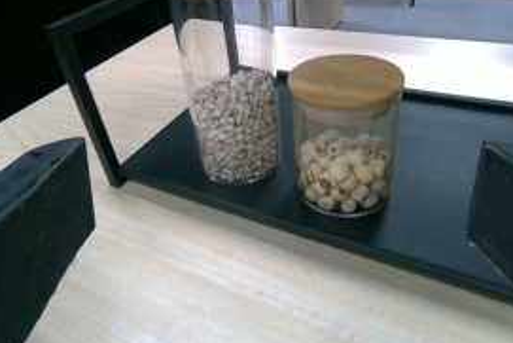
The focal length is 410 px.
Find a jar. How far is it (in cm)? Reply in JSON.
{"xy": [345, 86], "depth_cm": 23.3}
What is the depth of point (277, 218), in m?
0.271
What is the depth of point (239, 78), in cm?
26.4
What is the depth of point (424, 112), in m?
0.370
